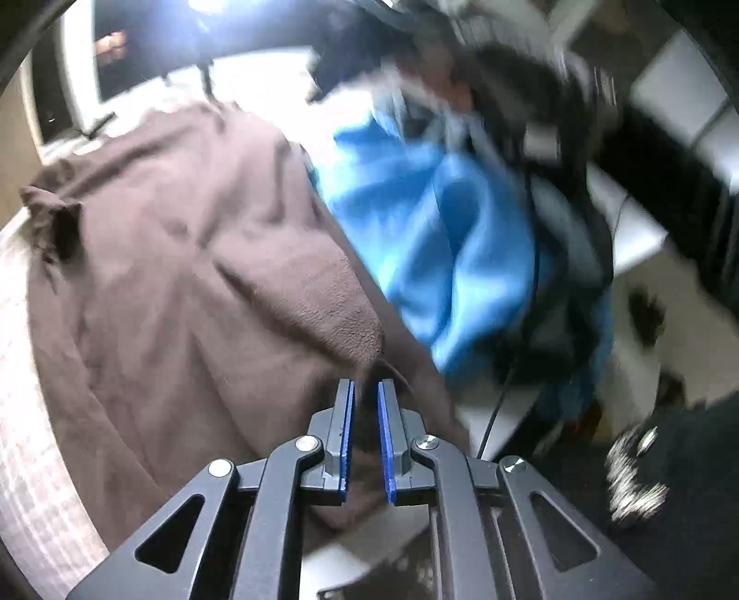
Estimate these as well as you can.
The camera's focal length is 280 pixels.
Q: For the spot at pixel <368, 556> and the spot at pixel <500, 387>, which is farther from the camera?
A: The spot at pixel <500, 387> is further away.
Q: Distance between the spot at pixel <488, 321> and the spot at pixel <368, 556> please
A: roughly 8.6 inches
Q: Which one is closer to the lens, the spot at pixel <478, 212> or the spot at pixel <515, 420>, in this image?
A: Should be the spot at pixel <478, 212>.
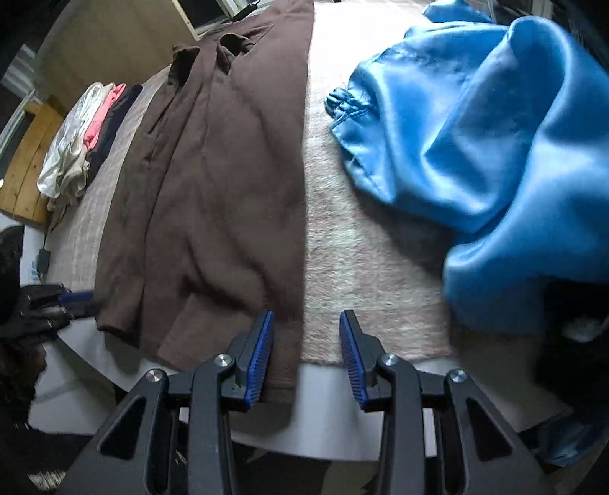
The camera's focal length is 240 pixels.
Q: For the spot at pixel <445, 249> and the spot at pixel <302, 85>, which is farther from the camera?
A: The spot at pixel <302, 85> is further away.
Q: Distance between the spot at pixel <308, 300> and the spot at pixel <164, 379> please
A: roughly 3.5 inches
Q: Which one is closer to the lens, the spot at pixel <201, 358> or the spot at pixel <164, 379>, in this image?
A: Should be the spot at pixel <164, 379>.
